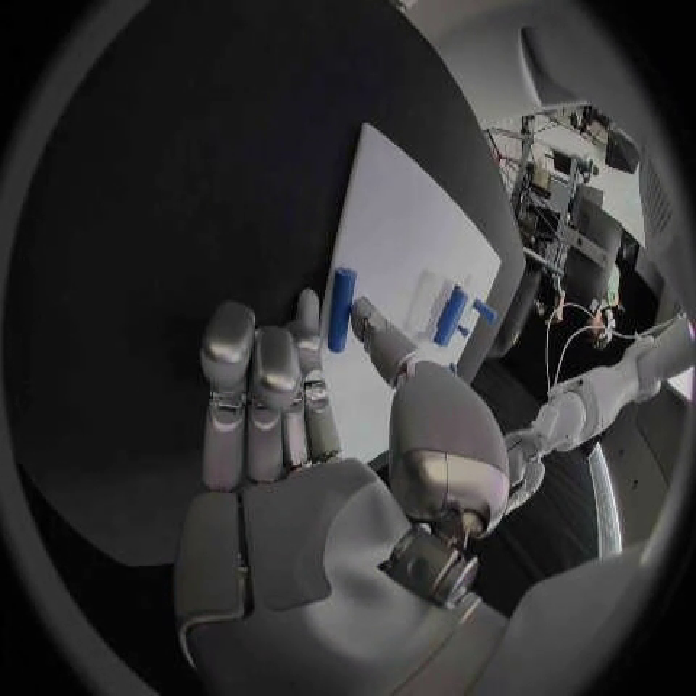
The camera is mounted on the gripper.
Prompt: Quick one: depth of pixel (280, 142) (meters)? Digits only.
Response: 0.077

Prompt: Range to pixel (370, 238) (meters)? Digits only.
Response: 0.132

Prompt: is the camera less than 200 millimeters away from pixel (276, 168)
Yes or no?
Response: yes

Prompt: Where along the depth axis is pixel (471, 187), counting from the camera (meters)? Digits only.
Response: 0.161

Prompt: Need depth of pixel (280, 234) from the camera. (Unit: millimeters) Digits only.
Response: 103

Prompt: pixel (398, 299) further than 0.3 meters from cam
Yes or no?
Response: no

